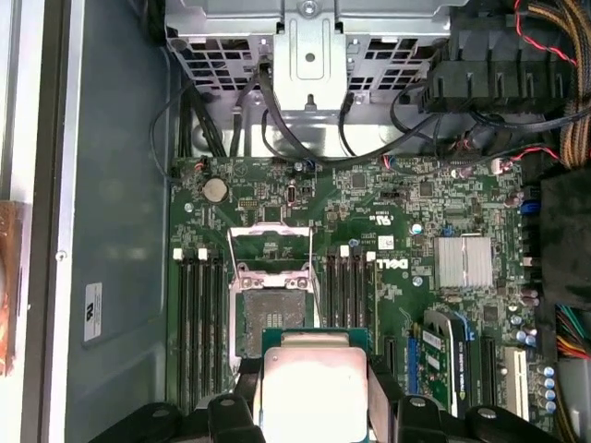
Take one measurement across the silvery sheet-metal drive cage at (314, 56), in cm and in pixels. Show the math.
True span: about 19.0 cm
Opposite edges: (176, 56), (431, 56)
Span in the image = 431 - 176 = 255 px
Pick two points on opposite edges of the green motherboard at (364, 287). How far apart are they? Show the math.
True span: about 29.7 cm
Opposite edges: (169, 276), (519, 296)
Span in the image = sqrt((519 - 169)^2 + (296 - 276)^2) = 351 px
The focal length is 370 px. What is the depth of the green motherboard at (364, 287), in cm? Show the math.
Depth = focal length * true span / span in the image = 370 * 29.7 / 351 = 31.3 cm
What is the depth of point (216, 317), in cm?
30.4
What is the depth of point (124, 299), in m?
0.236
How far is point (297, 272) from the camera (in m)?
0.305
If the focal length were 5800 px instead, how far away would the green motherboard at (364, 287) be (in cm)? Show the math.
Depth = focal length * true span / span in the image = 5800 * 29.7 / 351 = 490.8 cm
